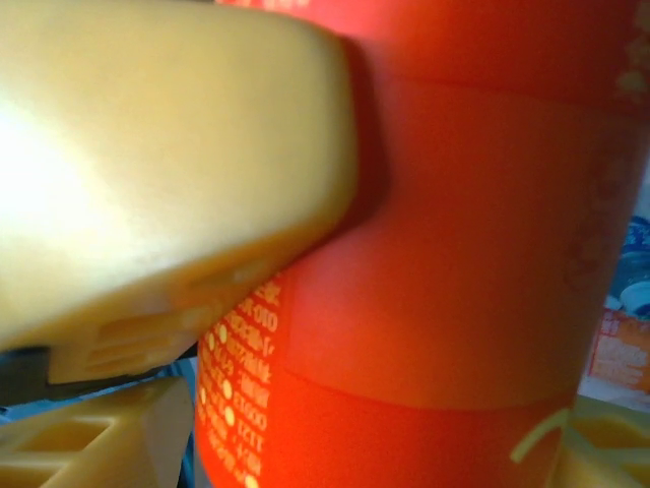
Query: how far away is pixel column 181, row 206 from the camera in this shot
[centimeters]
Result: 3.5 cm or so.
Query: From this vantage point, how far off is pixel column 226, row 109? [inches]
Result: It's 1.4 in away.
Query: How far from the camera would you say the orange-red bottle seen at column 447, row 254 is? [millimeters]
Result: The camera is 40 mm from the orange-red bottle seen at column 447, row 254.
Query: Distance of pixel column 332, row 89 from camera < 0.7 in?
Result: no
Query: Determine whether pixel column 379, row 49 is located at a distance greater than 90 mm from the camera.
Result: no
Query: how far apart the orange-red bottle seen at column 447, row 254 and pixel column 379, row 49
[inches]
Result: Roughly 0.8 in.
